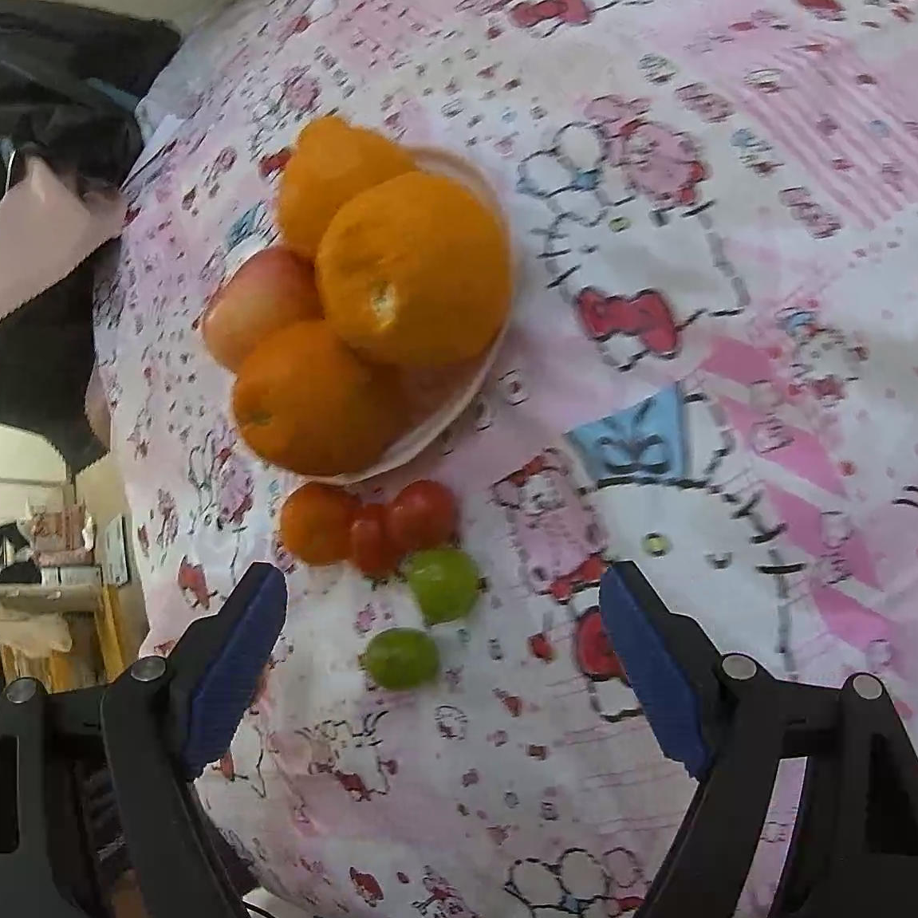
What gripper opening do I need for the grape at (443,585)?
3.1 centimetres
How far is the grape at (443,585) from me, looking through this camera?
20.7 centimetres
